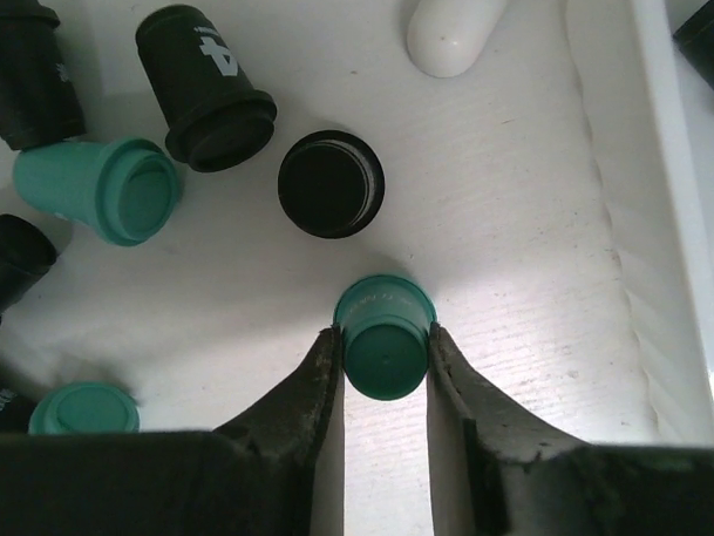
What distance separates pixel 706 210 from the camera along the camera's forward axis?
152 millimetres

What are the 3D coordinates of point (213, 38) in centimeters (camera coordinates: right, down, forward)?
(-4.3, -7.0, 13.9)

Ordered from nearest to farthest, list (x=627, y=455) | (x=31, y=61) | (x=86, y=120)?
(x=627, y=455) < (x=31, y=61) < (x=86, y=120)

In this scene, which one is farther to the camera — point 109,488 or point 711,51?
point 711,51

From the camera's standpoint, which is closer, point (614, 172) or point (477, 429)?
point (477, 429)

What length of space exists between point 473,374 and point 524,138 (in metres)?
0.09

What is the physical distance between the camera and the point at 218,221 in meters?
0.17

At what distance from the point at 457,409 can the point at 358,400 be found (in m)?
0.10

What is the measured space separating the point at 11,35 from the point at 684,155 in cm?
18.2

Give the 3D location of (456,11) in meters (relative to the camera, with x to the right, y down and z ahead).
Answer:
(0.030, -0.077, 0.136)

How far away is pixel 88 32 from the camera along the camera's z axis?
0.16 meters

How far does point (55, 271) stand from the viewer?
18.0 centimetres

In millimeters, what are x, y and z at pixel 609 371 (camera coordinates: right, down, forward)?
(95, 39, 171)

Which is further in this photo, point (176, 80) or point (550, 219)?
point (550, 219)

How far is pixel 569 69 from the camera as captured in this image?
0.15m

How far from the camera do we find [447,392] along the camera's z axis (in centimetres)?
9.8

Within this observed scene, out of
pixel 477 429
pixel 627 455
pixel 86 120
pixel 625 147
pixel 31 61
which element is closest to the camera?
pixel 627 455

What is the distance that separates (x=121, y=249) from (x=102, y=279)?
0.01m

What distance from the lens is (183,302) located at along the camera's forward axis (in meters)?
0.18

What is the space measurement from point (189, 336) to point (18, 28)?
0.11 m

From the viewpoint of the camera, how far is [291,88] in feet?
0.51

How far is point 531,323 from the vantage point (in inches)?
6.66

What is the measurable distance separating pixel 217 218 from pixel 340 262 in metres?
0.05
